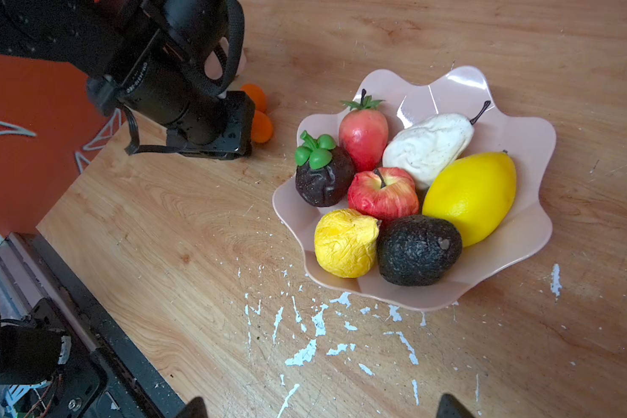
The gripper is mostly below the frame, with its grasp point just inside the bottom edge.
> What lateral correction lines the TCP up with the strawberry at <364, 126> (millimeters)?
The left/right gap between the gripper fingers and the strawberry at <364, 126> measures 46 millimeters right.
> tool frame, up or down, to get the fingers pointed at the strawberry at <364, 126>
To aim directly at the strawberry at <364, 126>, the end effector must shift, in its own frame, up.
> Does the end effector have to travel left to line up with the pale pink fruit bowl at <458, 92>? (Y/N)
N
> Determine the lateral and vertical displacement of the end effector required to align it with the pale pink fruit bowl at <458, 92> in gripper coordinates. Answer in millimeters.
The sideways and vertical offset from the gripper's axis to the pale pink fruit bowl at <458, 92> is 145 millimeters right and 87 millimeters up.
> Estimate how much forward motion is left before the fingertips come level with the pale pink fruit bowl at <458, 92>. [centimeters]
The forward offset of the pale pink fruit bowl at <458, 92> from the gripper's fingertips along the gripper's axis is 26.8 centimeters.
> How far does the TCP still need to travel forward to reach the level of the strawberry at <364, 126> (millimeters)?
The along-axis distance from the fingertips to the strawberry at <364, 126> works out to 244 millimeters.
